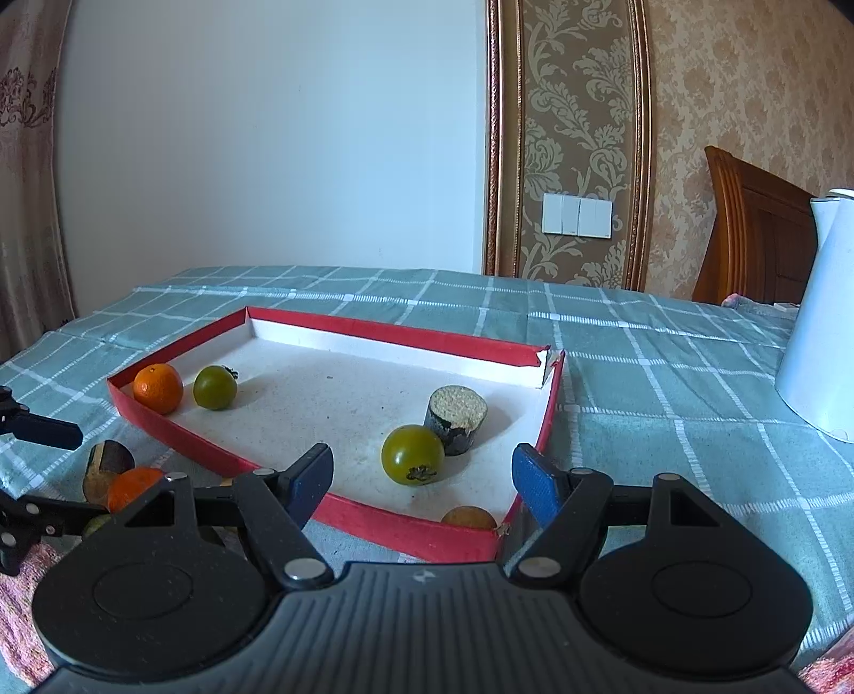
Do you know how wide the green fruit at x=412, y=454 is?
About 34 mm, judging by the image.
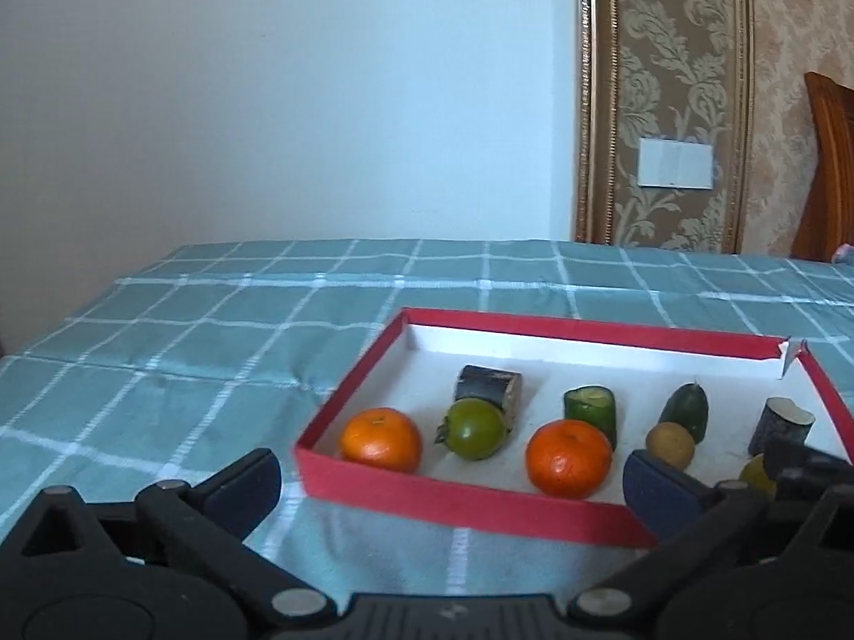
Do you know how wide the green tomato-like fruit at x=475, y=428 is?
About 35 mm, judging by the image.
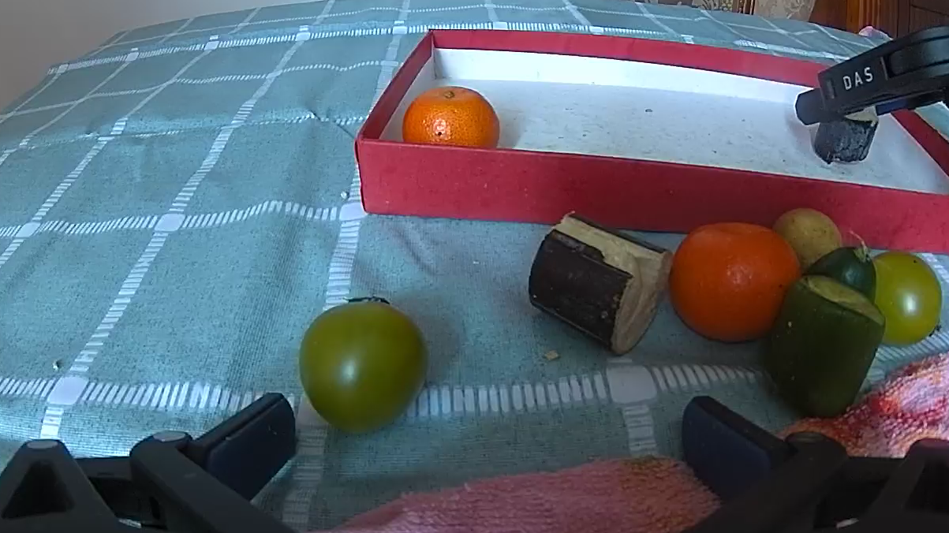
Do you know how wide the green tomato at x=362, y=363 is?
About 34 mm, judging by the image.
